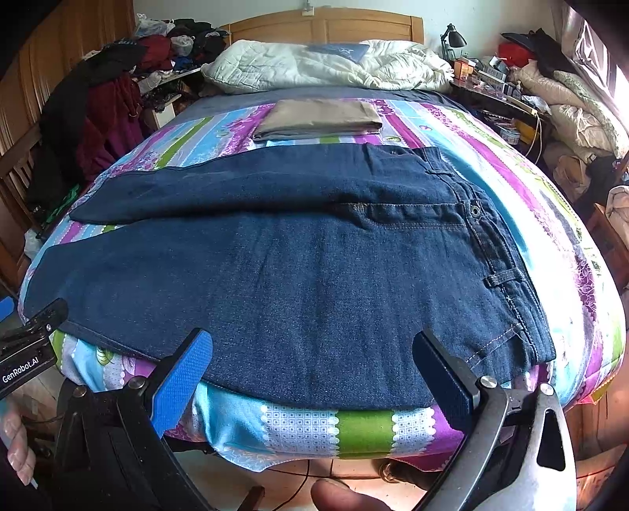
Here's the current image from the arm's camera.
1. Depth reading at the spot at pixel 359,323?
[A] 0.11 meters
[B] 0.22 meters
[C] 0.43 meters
B
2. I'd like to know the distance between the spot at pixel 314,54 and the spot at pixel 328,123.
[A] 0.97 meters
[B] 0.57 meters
A
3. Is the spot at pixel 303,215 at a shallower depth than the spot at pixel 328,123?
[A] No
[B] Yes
B
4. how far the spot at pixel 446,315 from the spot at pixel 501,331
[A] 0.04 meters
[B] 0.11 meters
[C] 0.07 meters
C
